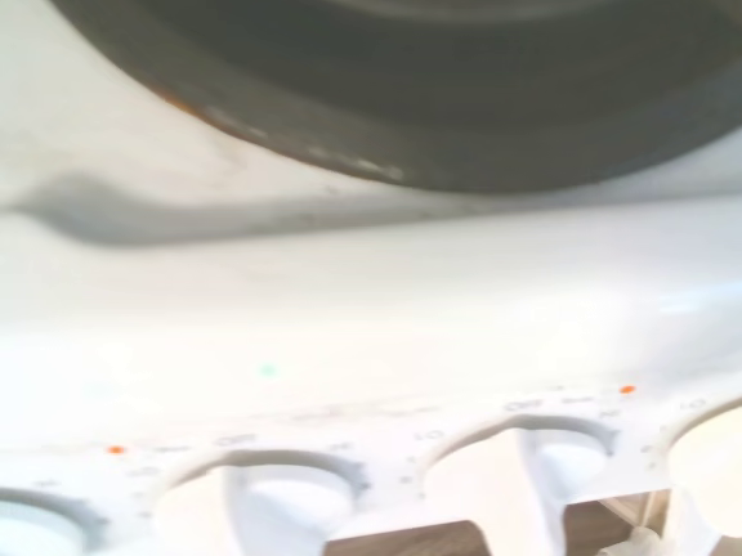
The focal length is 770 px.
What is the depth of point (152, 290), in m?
0.152
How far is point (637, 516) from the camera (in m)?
0.293
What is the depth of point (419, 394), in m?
0.175
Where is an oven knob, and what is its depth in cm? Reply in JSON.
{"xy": [236, 510], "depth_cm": 18.3}
